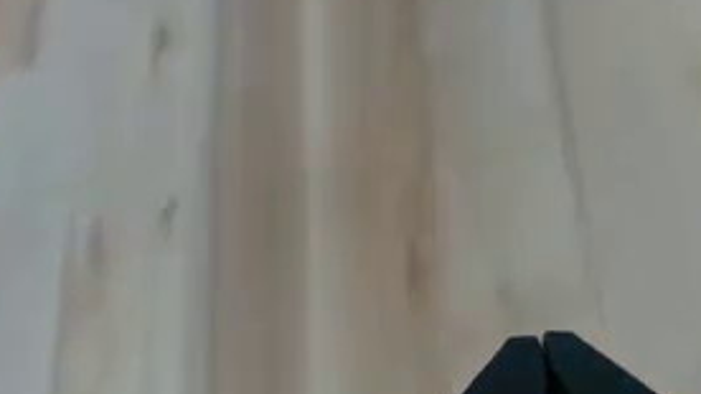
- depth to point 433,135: 27.7 centimetres
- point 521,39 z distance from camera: 28.4 centimetres
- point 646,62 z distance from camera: 26.6 centimetres
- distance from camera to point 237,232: 28.1 centimetres
